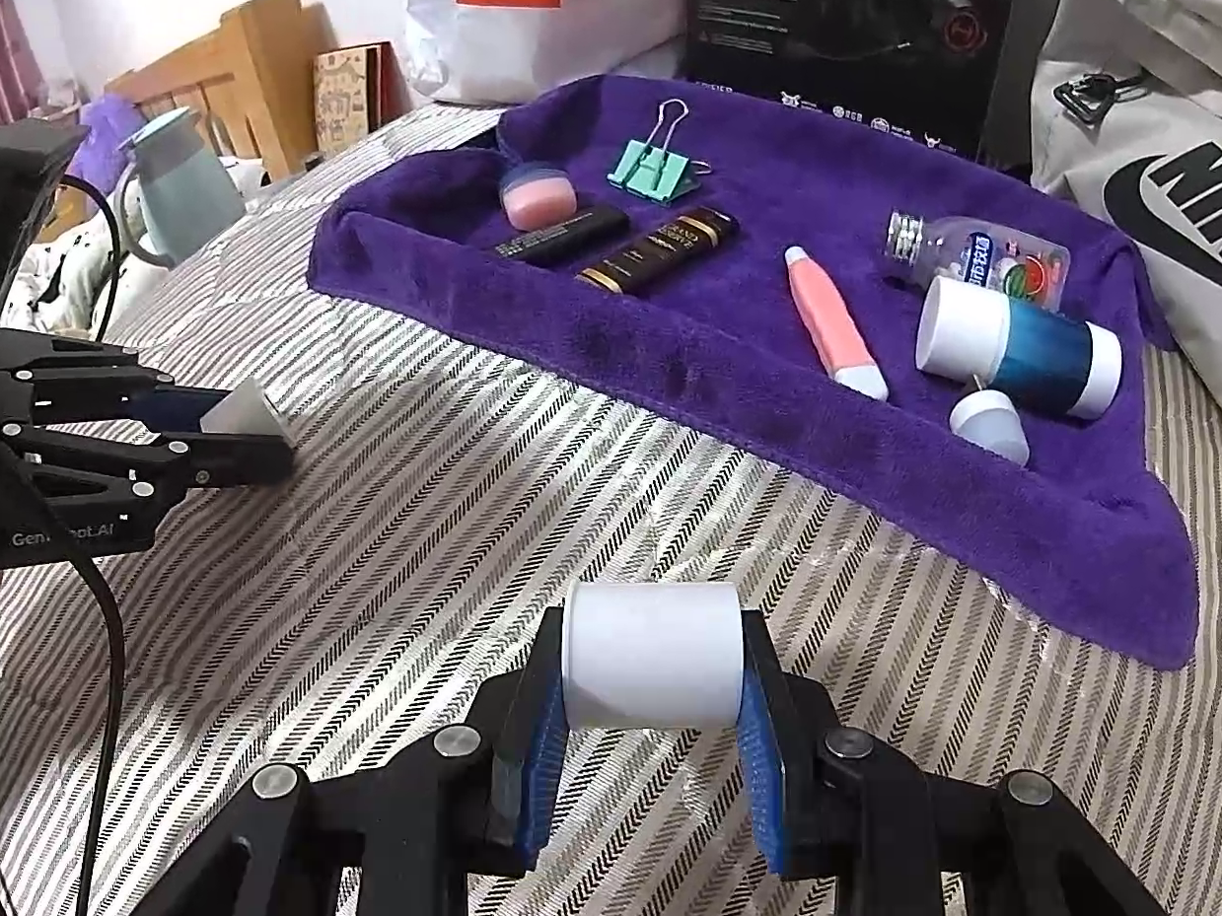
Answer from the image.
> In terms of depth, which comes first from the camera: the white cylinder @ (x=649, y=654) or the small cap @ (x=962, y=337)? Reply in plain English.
The white cylinder is nearer the lens.
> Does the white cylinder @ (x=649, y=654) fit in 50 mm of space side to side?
Yes.
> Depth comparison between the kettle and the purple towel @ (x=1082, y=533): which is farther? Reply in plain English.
The kettle, by depth.
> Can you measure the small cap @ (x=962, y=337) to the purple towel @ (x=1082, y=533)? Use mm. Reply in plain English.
Straight line: 80 mm.
